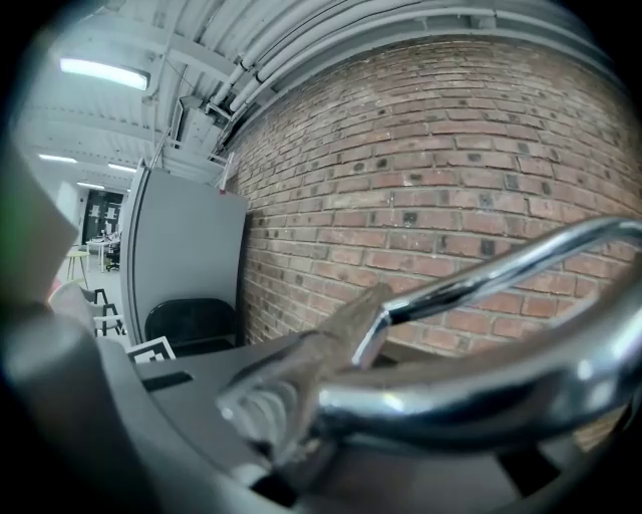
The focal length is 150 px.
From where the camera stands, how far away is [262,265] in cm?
73.2

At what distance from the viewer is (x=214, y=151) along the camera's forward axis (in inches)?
62.19

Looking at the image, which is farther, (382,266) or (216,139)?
(216,139)

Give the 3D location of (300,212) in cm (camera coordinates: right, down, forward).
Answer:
(-9.9, -17.7, 59.7)

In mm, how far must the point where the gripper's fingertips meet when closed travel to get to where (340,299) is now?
373

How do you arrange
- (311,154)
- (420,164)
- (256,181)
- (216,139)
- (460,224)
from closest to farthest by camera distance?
(460,224) → (420,164) → (311,154) → (256,181) → (216,139)

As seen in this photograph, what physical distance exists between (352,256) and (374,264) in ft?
0.239

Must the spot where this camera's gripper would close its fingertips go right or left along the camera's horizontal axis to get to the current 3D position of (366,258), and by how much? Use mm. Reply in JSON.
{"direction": "right", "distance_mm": 127}

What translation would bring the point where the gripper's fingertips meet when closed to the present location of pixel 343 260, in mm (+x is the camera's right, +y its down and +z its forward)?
(65, -39, 362)

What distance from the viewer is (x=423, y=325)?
32.1 cm

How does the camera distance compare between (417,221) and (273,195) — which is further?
(273,195)

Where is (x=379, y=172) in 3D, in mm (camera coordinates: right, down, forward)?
(168, -257, 415)

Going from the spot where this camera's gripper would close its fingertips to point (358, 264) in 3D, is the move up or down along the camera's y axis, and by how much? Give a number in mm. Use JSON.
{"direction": "up", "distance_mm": 28}

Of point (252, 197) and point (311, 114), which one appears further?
point (252, 197)

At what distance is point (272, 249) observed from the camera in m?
0.691

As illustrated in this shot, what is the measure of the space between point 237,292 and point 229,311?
258 mm

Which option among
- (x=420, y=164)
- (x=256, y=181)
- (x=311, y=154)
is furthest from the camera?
(x=256, y=181)

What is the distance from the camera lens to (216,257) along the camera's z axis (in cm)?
63.9

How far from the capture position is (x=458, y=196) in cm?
29.0

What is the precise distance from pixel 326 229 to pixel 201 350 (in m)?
0.804

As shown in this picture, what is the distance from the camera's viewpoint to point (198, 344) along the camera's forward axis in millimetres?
533

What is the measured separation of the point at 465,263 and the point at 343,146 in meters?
0.551

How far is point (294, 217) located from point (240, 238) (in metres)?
0.347

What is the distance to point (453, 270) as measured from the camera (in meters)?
0.294

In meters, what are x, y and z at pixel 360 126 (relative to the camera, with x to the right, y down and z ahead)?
(0.134, -0.485, 0.460)

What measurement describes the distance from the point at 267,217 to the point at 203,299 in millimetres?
504

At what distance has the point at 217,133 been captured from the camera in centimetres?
131.5
